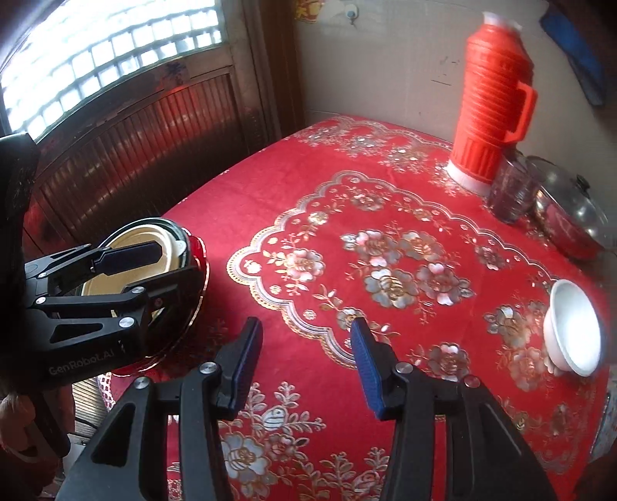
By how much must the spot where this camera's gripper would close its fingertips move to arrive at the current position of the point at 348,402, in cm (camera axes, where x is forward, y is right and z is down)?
(5.2, 3.6, 8.9)

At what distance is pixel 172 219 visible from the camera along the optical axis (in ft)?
1.232

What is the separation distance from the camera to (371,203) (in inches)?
13.35

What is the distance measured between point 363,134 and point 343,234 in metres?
0.359

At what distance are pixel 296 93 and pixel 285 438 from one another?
879 millimetres

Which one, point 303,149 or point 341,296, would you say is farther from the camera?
point 303,149

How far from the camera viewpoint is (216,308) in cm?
25.5

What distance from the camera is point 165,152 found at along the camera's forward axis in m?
0.505

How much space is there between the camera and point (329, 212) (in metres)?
0.335

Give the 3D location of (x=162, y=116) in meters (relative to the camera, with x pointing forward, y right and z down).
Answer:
(0.441, -0.367, -0.369)

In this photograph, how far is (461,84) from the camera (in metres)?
0.351

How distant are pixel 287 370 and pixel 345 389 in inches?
2.25

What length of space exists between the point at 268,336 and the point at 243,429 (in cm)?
9.9

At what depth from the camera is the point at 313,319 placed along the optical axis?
237mm

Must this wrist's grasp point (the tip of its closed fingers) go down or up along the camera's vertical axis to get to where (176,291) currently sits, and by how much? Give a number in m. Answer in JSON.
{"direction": "up", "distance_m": 0.019}

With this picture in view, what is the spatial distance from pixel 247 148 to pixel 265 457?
79.5 centimetres

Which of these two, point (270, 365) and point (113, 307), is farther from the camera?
point (270, 365)

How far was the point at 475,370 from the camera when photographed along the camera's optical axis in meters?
0.175

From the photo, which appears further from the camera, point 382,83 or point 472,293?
point 382,83

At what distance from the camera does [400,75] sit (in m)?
0.439

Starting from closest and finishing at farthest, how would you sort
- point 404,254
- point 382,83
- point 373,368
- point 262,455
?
1. point 373,368
2. point 262,455
3. point 404,254
4. point 382,83

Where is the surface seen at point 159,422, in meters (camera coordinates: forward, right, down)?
(0.056, -0.050, 0.056)

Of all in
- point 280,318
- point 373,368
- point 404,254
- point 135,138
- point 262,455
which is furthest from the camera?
point 135,138

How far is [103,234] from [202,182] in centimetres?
33.8

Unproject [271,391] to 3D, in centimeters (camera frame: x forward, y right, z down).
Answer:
(19.4, -3.2, 12.1)

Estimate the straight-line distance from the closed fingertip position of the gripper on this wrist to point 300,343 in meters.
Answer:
0.103

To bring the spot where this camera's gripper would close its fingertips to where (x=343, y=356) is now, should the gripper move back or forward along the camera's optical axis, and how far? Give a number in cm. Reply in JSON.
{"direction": "forward", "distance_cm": 8.1}
